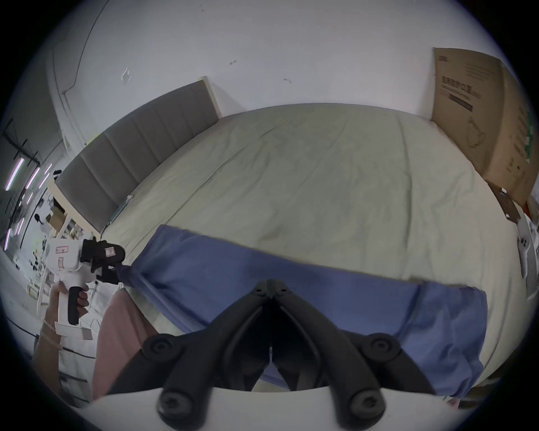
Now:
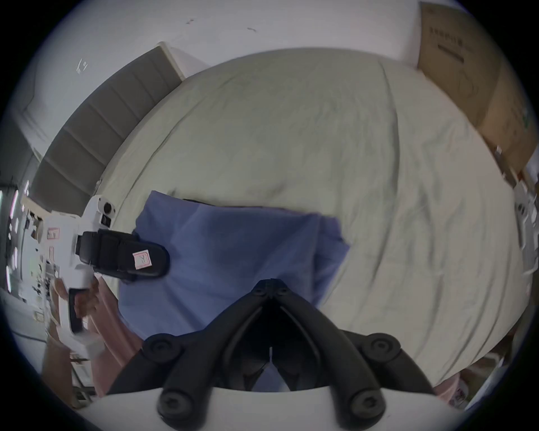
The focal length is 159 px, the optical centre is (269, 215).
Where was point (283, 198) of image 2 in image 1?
[320, 252]
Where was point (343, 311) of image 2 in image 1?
hidden
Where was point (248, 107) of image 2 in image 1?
[289, 166]
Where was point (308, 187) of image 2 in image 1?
[340, 245]
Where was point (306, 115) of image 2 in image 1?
[339, 181]
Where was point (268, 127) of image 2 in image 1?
[308, 189]
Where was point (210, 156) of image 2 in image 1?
[257, 207]
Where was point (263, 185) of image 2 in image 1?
[305, 240]
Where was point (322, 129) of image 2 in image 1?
[352, 195]
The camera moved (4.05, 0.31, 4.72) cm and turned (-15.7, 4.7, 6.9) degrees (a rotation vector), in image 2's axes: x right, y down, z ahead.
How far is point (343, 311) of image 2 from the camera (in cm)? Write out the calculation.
Same point in image 1: hidden, so can't triangulate
Estimated depth ≈ 11.7 cm
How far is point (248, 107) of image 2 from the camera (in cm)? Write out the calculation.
Same point in image 1: (289, 166)
Lens distortion: too large to triangulate
Estimated depth ≈ 27.1 cm
